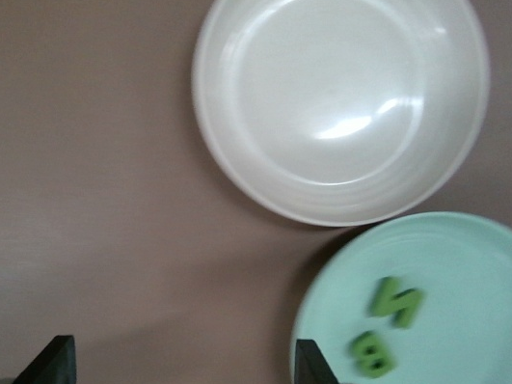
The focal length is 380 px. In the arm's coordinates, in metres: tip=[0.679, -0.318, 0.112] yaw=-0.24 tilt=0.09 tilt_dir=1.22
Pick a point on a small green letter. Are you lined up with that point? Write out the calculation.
Small green letter: at (374, 360)
Going straight down, the gripper lands at: (194, 297)
Error right in the image ≈ 0.131 m
Error up in the image ≈ -0.046 m
Image right, in the arm's axes = (cos(yaw), sin(yaw)) = (cos(-0.24), sin(-0.24)) = (0.971, -0.238)
Image up, in the arm's axes = (-sin(yaw), cos(yaw)) = (0.238, 0.971)
Move = error right × image right + error up × image up = 0.131 × (0.971, -0.238) + (-0.046) × (0.238, 0.971) = (0.116, -0.076) m
New position = tip + move = (0.679, -0.318) + (0.116, -0.076) = (0.795, -0.394) m
Length of the move = √(0.116² + (-0.076)²) = 0.139 m
Lined up (within 0.02 m)? 0.139 ≥ 0.02, so no
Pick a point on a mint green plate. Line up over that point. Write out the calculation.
Mint green plate: at (453, 356)
Going straight down, the gripper lands at: (194, 297)
Error right in the image ≈ 0.193 m
Error up in the image ≈ -0.047 m
Image right, in the arm's axes = (cos(yaw), sin(yaw)) = (cos(-0.24), sin(-0.24)) = (0.971, -0.238)
Image up, in the arm's axes = (-sin(yaw), cos(yaw)) = (0.238, 0.971)
Move = error right × image right + error up × image up = 0.193 × (0.971, -0.238) + (-0.047) × (0.238, 0.971) = (0.176, -0.092) m
New position = tip + move = (0.679, -0.318) + (0.176, -0.092) = (0.855, -0.410) m
Length of the move = √(0.176² + (-0.092)²) = 0.199 m
Lined up before the move (within 0.02 m)? 0.199 ≥ 0.02, so no
